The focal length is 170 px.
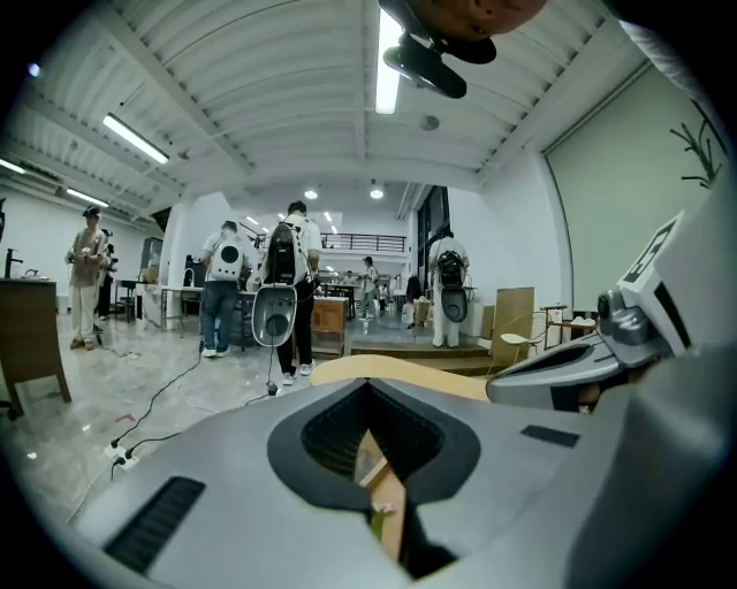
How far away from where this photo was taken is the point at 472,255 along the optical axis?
8.874 feet

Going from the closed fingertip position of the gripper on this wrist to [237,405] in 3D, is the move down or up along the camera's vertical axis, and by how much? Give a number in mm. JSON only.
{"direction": "down", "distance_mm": 700}

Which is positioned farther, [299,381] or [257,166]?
[257,166]

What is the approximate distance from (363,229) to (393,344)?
13.074 ft

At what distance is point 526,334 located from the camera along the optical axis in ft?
4.905

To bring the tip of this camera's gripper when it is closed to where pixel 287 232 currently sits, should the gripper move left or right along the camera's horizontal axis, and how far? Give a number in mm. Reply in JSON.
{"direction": "left", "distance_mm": 588}

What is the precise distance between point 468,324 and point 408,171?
2.514 m

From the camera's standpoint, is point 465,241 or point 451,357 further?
point 465,241

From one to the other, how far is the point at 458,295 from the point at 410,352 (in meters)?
0.861

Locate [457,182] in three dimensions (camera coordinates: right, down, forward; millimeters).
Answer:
(1444, -1757, 2285)

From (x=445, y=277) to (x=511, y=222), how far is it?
4.048 feet

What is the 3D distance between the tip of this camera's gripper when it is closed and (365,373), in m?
0.674

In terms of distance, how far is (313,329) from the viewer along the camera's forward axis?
1926mm

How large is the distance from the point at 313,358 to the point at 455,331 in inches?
69.06

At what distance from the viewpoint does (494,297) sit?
7.022 ft

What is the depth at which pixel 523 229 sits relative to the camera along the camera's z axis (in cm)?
158.1

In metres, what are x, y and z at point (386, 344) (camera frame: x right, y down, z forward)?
(0.259, 0.650, 2.156)

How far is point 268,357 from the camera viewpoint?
187.6cm

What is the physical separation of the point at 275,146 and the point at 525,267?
3.644 meters

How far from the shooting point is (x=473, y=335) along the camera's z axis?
7.647 ft

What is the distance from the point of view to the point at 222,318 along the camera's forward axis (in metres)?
1.641

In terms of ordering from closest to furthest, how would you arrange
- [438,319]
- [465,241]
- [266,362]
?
[266,362] < [438,319] < [465,241]

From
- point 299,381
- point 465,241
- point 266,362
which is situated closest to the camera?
point 299,381

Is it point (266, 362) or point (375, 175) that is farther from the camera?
point (375, 175)

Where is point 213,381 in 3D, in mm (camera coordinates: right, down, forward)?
(-1272, 736, 1088)

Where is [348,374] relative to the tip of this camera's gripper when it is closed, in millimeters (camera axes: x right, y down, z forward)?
(-82, 289, 584)

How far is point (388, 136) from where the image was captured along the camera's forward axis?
5.914 ft
